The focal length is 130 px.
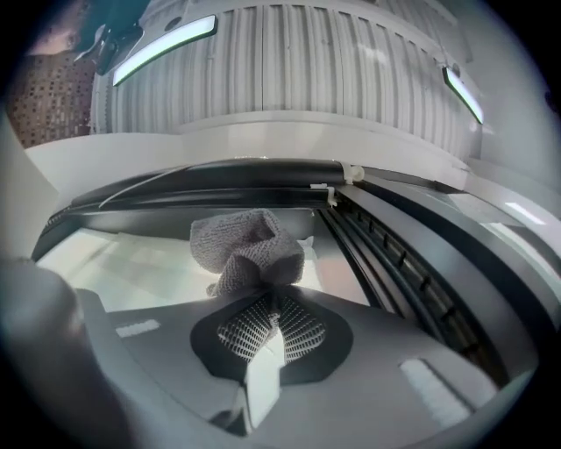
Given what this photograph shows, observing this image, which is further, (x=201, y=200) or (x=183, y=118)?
(x=183, y=118)

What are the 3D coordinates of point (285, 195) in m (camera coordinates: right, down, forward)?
(0.004, -0.025, 0.125)

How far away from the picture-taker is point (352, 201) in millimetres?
86

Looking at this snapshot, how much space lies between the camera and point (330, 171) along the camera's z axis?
0.14m

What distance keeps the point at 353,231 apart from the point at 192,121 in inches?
63.83

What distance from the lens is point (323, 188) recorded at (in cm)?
12.0

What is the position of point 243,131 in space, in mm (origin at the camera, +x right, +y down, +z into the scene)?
(-281, -680, 851)

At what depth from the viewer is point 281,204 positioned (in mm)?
126

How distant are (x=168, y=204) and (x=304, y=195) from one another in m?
0.17

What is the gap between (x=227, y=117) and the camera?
0.87 meters

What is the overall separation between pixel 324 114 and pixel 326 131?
0.16 metres

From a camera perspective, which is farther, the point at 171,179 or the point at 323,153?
the point at 323,153

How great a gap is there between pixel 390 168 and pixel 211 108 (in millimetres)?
1749

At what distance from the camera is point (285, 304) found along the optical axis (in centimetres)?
9.1

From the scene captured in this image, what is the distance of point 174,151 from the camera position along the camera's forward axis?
800 millimetres

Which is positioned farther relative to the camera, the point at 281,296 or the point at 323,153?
the point at 323,153

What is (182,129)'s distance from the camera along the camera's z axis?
0.92 m

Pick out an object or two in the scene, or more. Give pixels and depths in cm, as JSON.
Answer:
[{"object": "cloth", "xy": [246, 250], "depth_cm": 9.4}]
